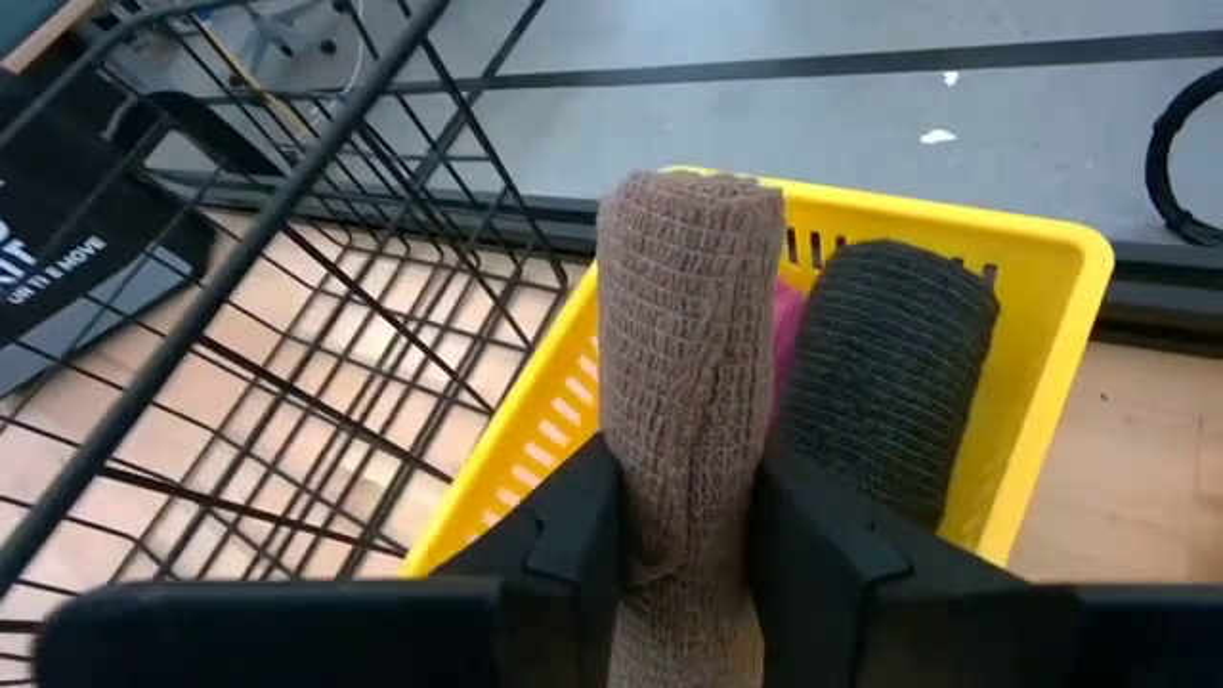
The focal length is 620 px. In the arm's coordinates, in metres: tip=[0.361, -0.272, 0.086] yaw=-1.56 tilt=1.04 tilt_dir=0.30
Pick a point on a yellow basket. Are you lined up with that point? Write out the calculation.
Yellow basket: pixel (1042, 257)
Going straight down, the gripper lands at: (674, 455)
Error right in the image ~ 0.073 m
Error up in the image ~ 0.043 m
Image right, in the arm's axes = (cos(yaw), sin(yaw)) = (cos(-1.56), sin(-1.56)) = (0.011, -1.000)
Image up, in the arm's axes = (-sin(yaw), cos(yaw)) = (1.000, 0.011)
Move = error right * image right + error up * image up = 0.073 * (0.011, -1.000) + 0.043 * (1.000, 0.011) = (0.044, -0.073) m
Target = tip + move = (0.361, -0.272) + (0.044, -0.073) = (0.405, -0.345) m
Length of the move = sqrt(0.044**2 + (-0.073)**2) = 0.085 m
Lined up (within 0.02 m)? 0.085 >= 0.02, so no
